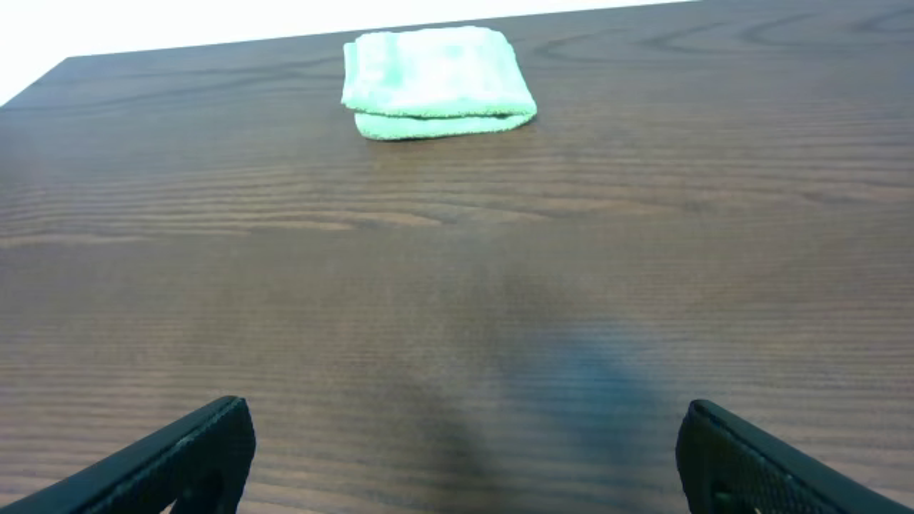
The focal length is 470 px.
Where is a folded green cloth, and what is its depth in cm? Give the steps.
Position in the image: (436, 83)
Opposite edges: (343, 89), (523, 77)
Apparent size = √((523 - 343)² + (89 - 77)²) = 180 px
True size ≈ 14.9 cm
Distance from the camera = focal length × true size / apparent size = 470 × 14.9 / 180 = 38.9 cm
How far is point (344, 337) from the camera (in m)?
0.261
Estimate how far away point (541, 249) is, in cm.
29.1
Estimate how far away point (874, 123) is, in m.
0.343
